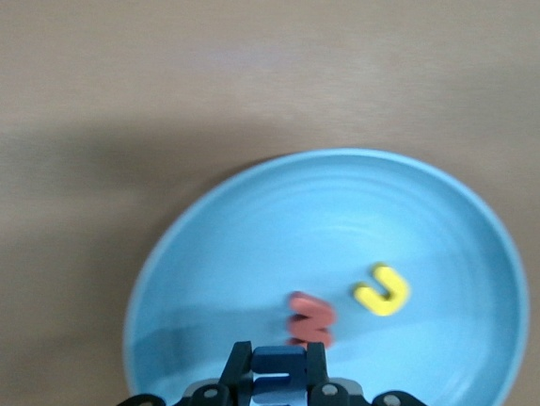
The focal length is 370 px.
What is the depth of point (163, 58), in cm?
15.7
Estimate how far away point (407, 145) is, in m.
0.179
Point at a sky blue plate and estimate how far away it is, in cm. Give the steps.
Position in the image: (304, 221)
Edge pixels: (145, 264), (526, 303)
Apparent span = √((526 - 145)² + (303 - 264)²) = 383 px
Physical span ≈ 18.2 cm
Distance = focal length · physical span / apparent span = 370 · 18.2 / 383 = 17.6 cm
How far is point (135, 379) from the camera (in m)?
0.167
